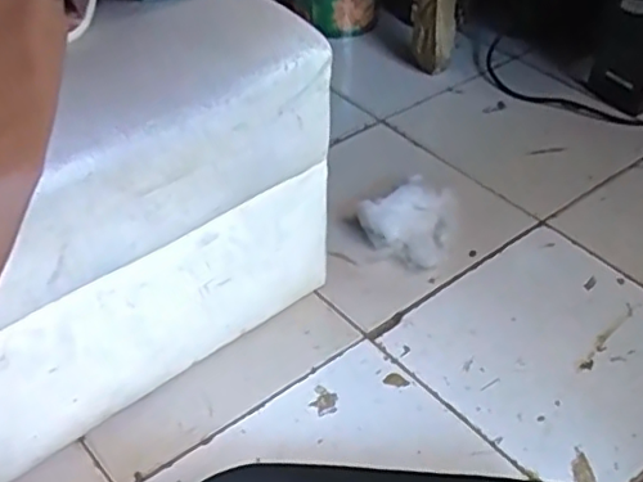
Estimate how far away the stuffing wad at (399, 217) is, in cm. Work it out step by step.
Opposite edges: (355, 217), (455, 217)
Physical size: about 12.2 cm
Apparent size = 455 - 355 = 100 px
Focal length: about 730 px
Depth = focal length * physical size / apparent size = 730 * 12.2 / 100 = 89.1 cm
